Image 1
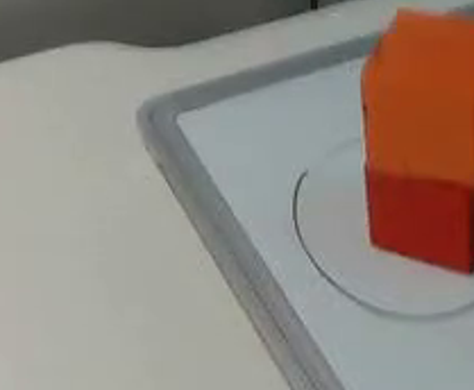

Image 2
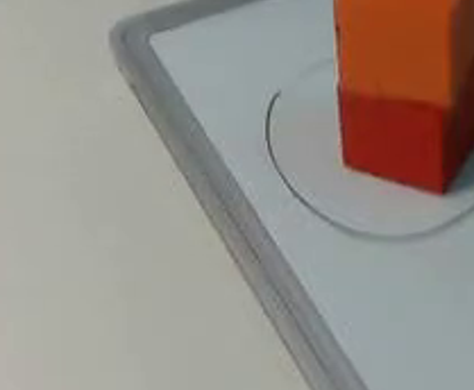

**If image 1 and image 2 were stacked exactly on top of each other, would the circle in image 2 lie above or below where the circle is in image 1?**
above

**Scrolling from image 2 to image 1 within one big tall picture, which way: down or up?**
up

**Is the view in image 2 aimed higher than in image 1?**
no

